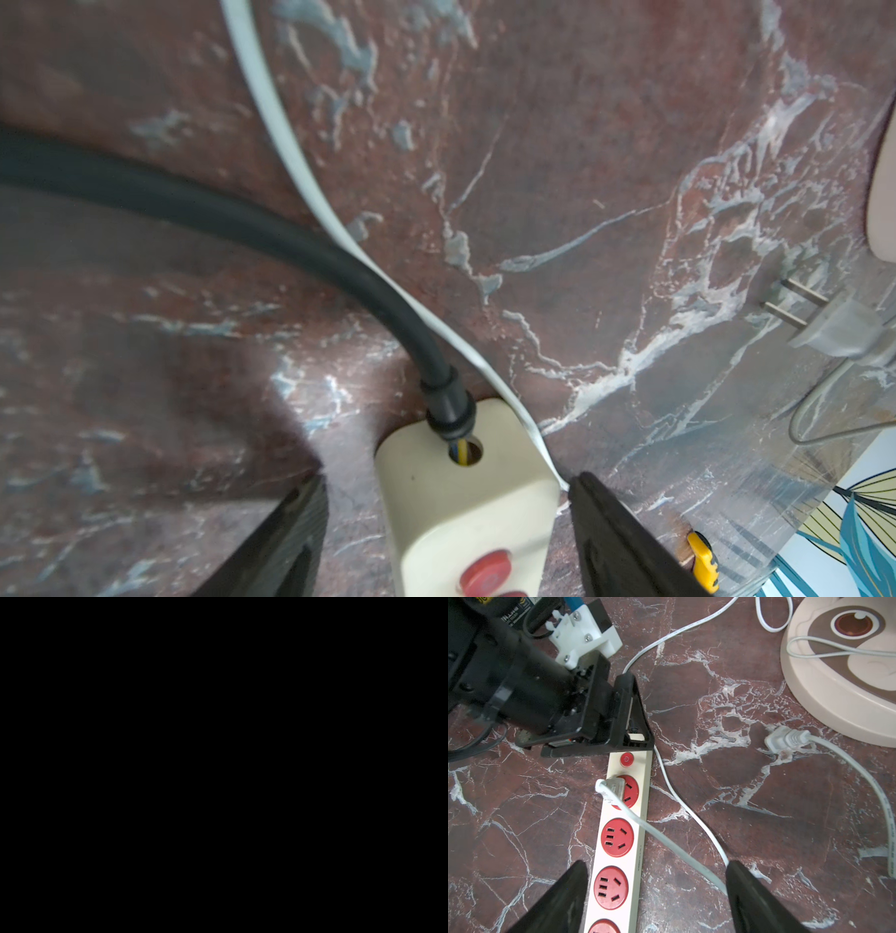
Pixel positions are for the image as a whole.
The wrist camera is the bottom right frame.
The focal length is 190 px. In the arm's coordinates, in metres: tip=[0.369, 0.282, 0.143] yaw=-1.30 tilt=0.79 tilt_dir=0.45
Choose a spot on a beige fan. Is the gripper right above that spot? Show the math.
Beige fan: at (857, 684)
Going straight down, the gripper lands at: (676, 847)
Offset right in the picture ~ 0.193 m
Offset up in the picture ~ 0.155 m
Picture right, in the arm's axes = (cos(yaw), sin(yaw)) = (cos(-1.30), sin(-1.30)) = (0.267, -0.964)
Picture up, in the arm's axes = (-sin(yaw), cos(yaw)) = (0.964, 0.267)
Move = offset right * picture right + offset up * picture up = 0.193 * (0.267, -0.964) + 0.155 * (0.964, 0.267) = (0.201, -0.145) m
Goal = tip + move = (0.369, 0.282) + (0.201, -0.145) = (0.570, 0.137) m
Distance to move = sqrt(0.201**2 + (-0.145)**2) = 0.248 m
Lined up (within 0.02 m)? 0.248 >= 0.02, so no
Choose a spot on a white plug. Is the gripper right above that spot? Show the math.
White plug: at (612, 787)
Going straight down, the gripper lands at: (676, 847)
Offset right in the picture ~ -0.063 m
Offset up in the picture ~ 0.057 m
Picture right, in the arm's axes = (cos(yaw), sin(yaw)) = (cos(-1.30), sin(-1.30)) = (0.267, -0.964)
Picture up, in the arm's axes = (-sin(yaw), cos(yaw)) = (0.964, 0.267)
Move = offset right * picture right + offset up * picture up = -0.063 * (0.267, -0.964) + 0.057 * (0.964, 0.267) = (0.038, 0.076) m
Goal = tip + move = (0.369, 0.282) + (0.038, 0.076) = (0.407, 0.358) m
Distance to move = sqrt(0.038**2 + 0.076**2) = 0.085 m
Lined up (within 0.02 m)? 0.085 >= 0.02, so no
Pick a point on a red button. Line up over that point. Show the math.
Red button: at (627, 759)
Going straight down, the gripper lands at: (676, 847)
Offset right in the picture ~ -0.055 m
Offset up in the picture ~ 0.092 m
Picture right, in the arm's axes = (cos(yaw), sin(yaw)) = (cos(-1.30), sin(-1.30)) = (0.267, -0.964)
Picture up, in the arm's axes = (-sin(yaw), cos(yaw)) = (0.964, 0.267)
Move = offset right * picture right + offset up * picture up = -0.055 * (0.267, -0.964) + 0.092 * (0.964, 0.267) = (0.074, 0.078) m
Goal = tip + move = (0.369, 0.282) + (0.074, 0.078) = (0.443, 0.360) m
Distance to move = sqrt(0.074**2 + 0.078**2) = 0.108 m
Lined up before the move (within 0.02 m)? 0.108 >= 0.02, so no
